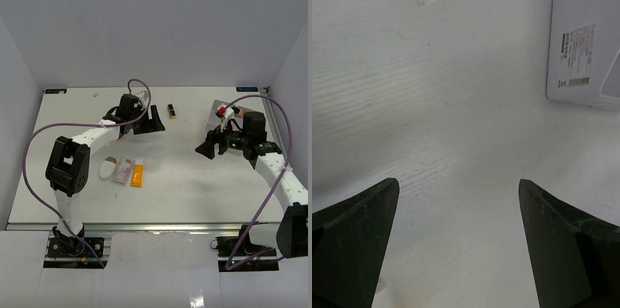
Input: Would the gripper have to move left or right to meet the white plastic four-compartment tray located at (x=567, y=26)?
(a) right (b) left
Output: a
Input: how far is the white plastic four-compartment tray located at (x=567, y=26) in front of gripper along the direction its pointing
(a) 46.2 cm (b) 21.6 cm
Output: b
